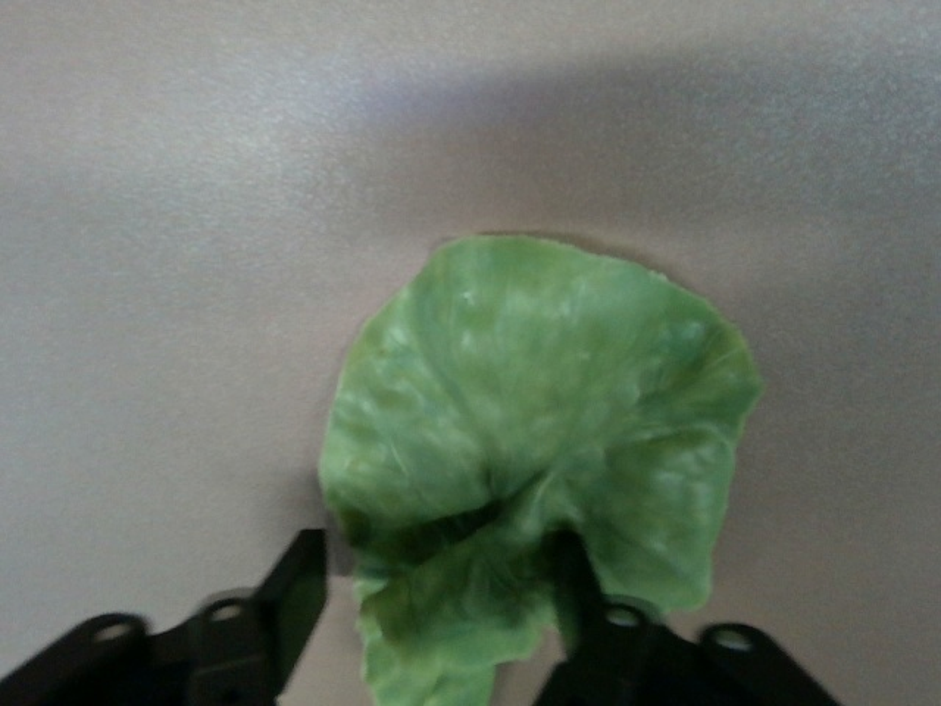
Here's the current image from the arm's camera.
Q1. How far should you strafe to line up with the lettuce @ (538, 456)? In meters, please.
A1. Roughly 0.025 meters to the right.

